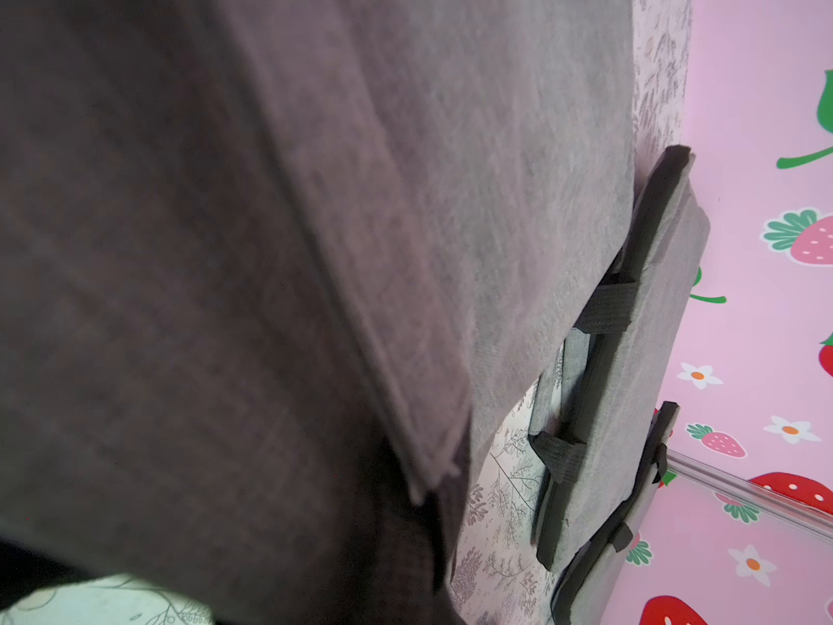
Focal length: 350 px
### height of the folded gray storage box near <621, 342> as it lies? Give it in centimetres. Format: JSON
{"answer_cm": 4.2}

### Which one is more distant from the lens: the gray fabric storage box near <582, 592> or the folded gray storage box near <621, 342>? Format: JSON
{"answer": "gray fabric storage box"}

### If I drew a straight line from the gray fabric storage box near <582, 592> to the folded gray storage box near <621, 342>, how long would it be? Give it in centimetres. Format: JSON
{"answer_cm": 39.7}

